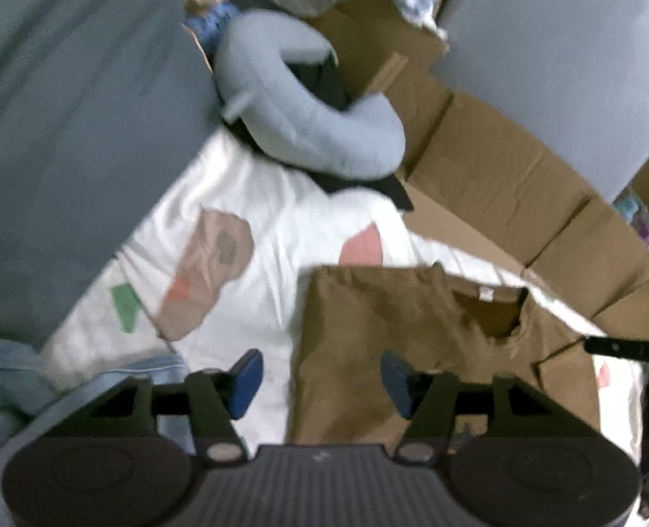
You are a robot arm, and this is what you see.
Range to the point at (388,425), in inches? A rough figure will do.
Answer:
12 in
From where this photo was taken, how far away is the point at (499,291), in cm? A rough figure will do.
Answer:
44 cm
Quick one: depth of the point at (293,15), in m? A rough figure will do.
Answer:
0.38 m
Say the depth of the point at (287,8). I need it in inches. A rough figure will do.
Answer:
14 in
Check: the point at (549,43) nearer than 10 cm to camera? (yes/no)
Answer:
no
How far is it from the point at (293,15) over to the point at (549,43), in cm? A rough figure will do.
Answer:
40 cm
